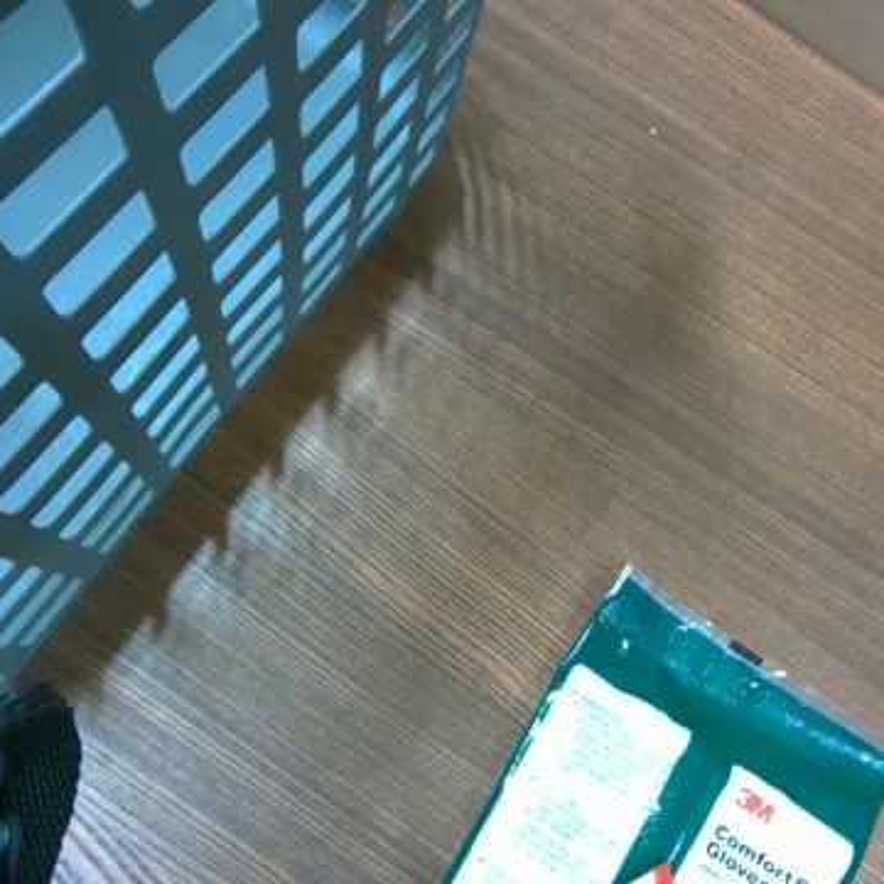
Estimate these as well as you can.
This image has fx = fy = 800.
Which way should I jog the tool to line it up with the green glove packet, left or right? Reply in plain English.
=> Hmm, right.
If the jaws kept going straight ahead, would they pass within 2 in of the grey basket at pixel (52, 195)? Write 1 for yes and 0 for no.
=> 0
To aim at the green glove packet, must I shift up or down in what my camera sees? Reply in plain English.
=> Go down to aim at the green glove packet.
